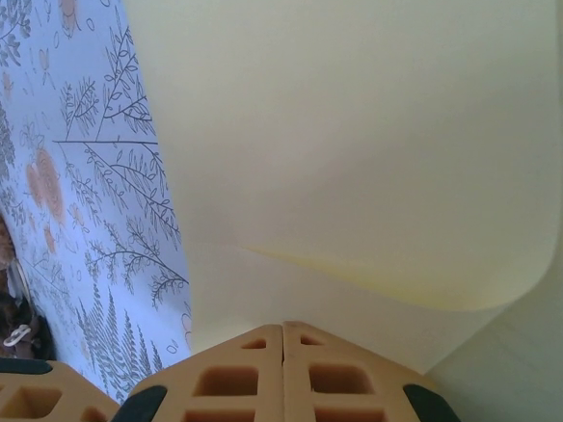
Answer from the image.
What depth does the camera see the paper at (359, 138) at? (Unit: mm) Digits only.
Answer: 66
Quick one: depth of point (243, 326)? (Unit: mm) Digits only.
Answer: 108
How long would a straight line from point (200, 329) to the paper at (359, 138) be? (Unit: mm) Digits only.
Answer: 91
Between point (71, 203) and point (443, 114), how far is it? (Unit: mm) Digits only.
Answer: 199
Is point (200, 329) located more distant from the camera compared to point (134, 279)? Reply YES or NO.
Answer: NO
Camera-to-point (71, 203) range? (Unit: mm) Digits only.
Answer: 201
